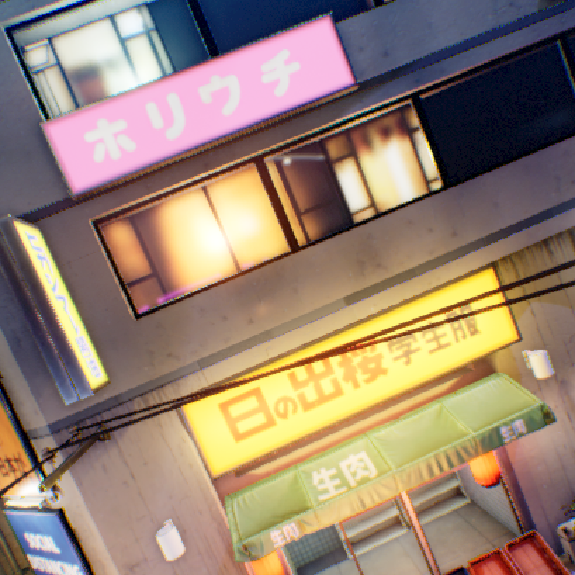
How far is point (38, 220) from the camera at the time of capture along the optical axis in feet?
21.9

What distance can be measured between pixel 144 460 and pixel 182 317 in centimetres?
231

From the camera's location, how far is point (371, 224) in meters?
7.32

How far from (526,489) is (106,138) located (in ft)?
29.6

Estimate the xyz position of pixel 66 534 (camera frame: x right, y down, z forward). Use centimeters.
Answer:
(-354, 398, 678)

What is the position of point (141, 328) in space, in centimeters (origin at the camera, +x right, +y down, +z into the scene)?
(-224, 65, 679)

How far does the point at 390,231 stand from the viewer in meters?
7.36

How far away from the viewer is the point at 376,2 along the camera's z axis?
24.9 feet

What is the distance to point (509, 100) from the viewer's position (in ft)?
27.6

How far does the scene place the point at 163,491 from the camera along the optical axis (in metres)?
6.71

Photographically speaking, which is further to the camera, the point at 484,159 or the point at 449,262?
the point at 484,159

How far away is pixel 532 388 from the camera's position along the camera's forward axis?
25.8ft

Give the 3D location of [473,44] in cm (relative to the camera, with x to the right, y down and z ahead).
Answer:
(295, -383, 766)

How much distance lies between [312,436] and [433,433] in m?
1.98

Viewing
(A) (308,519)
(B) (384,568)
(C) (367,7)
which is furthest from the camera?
(B) (384,568)

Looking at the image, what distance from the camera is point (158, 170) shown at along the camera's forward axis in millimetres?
6932

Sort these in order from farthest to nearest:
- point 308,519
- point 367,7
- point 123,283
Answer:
point 367,7, point 123,283, point 308,519

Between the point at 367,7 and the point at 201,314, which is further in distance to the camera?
the point at 367,7

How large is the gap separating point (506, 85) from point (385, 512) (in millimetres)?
9161

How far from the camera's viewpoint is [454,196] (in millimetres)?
7518

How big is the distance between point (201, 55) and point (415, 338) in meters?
5.84

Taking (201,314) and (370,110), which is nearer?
(201,314)

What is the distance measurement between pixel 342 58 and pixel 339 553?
10.2 metres
